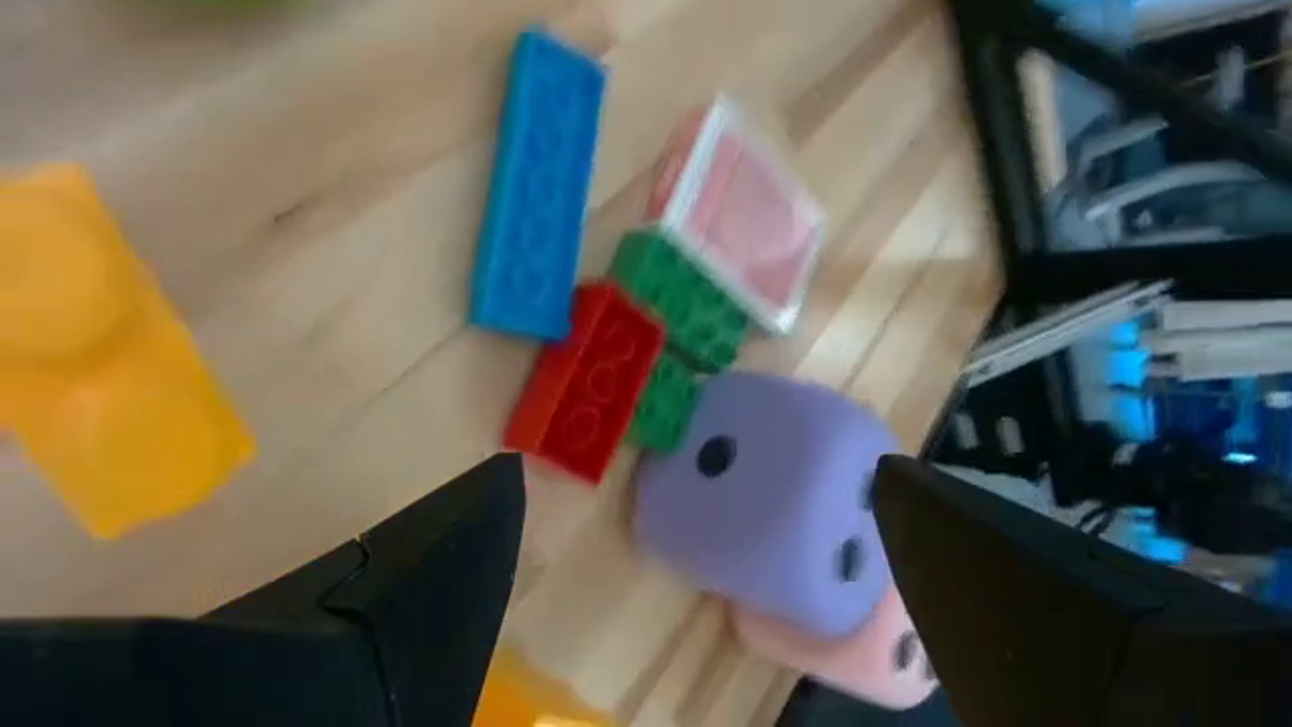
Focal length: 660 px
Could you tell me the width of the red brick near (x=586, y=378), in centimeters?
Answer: I'd put it at 3.7 centimeters.
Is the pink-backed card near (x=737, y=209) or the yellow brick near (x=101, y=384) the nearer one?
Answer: the yellow brick
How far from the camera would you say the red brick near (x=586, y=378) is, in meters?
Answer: It's 0.219 meters away.
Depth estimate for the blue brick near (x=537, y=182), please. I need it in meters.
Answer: The camera is 0.212 meters from the blue brick near (x=537, y=182).
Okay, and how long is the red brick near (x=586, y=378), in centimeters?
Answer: That's around 6.3 centimeters.
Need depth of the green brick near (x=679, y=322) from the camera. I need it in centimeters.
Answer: Its depth is about 25.0 centimeters.
